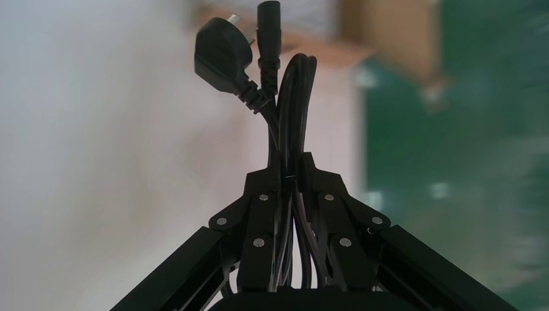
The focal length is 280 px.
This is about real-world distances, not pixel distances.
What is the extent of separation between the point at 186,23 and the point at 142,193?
0.151m

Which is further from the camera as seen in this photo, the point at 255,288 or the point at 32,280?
the point at 32,280

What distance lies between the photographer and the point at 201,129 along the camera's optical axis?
0.247m

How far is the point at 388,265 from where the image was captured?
91 mm

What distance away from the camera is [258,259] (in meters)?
0.079

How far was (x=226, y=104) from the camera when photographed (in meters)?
0.262

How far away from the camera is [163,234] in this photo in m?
0.227

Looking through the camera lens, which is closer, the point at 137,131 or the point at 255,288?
the point at 255,288

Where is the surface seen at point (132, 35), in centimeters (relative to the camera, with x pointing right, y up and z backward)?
(-11.6, 9.9, -22.5)

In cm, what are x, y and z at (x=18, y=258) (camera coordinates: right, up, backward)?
(-16.7, -6.5, -18.1)

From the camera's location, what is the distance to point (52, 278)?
0.189 metres

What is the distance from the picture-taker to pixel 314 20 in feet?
0.982

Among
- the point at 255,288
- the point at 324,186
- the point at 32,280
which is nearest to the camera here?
the point at 255,288

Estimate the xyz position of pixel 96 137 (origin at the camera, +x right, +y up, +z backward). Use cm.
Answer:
(-13.2, 1.6, -20.5)

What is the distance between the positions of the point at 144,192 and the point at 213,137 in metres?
0.073

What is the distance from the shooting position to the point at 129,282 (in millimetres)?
214

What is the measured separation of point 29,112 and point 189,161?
0.110 m

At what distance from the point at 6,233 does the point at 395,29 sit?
39.3 cm

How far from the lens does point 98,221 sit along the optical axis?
20.4 cm

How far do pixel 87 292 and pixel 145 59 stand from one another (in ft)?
0.594

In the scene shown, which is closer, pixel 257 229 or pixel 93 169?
pixel 257 229

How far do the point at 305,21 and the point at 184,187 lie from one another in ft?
0.681

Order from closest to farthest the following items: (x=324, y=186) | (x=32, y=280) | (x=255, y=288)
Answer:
1. (x=255, y=288)
2. (x=324, y=186)
3. (x=32, y=280)
